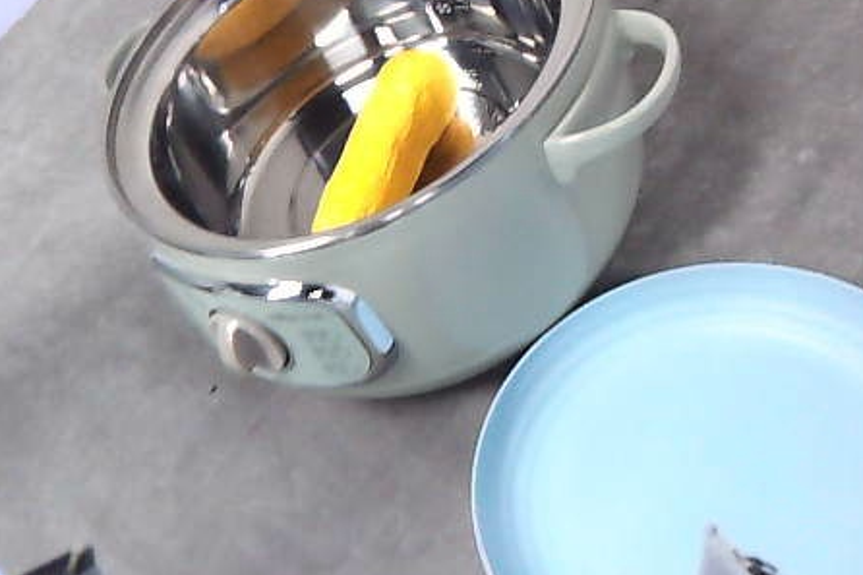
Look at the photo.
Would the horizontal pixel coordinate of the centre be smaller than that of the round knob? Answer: no
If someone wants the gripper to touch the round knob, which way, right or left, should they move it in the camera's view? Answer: left
